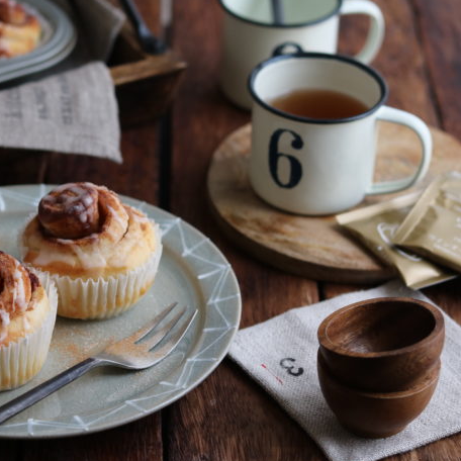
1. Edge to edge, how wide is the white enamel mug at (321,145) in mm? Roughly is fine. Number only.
101
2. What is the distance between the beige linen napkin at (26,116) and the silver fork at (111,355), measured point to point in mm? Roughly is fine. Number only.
211
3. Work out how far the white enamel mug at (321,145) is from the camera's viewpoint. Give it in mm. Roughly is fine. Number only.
809
